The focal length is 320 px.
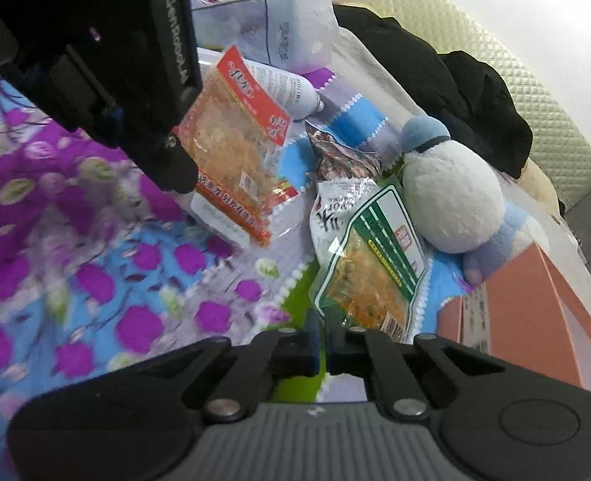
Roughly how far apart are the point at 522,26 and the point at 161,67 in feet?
6.670

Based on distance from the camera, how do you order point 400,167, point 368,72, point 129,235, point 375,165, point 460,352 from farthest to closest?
1. point 368,72
2. point 400,167
3. point 375,165
4. point 129,235
5. point 460,352

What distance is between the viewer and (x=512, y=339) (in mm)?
163

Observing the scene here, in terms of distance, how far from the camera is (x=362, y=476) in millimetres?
38

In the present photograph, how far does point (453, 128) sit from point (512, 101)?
335 mm

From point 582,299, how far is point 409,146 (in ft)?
1.761

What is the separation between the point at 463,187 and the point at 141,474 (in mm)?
355

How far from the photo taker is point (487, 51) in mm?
1257

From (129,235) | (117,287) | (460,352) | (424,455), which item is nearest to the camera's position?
(424,455)

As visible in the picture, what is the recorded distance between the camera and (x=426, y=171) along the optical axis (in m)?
0.330

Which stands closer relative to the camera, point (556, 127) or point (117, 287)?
point (117, 287)

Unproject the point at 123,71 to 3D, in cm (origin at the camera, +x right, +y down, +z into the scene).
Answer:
(-5.1, -4.9, 7.3)

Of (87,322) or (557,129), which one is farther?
(557,129)

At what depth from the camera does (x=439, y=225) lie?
32.4cm

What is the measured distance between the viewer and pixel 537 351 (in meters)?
0.136

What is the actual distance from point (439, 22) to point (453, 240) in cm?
162.6

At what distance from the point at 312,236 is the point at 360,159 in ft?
0.390

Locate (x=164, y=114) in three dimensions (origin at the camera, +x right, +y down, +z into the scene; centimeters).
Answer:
(-4.1, -3.9, 8.7)

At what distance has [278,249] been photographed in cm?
23.5

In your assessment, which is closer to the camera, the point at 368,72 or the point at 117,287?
the point at 117,287

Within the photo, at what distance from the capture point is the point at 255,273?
21.3cm

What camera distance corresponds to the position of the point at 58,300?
11.3cm

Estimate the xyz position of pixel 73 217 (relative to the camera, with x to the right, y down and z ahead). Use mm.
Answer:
(-116, -12, 135)
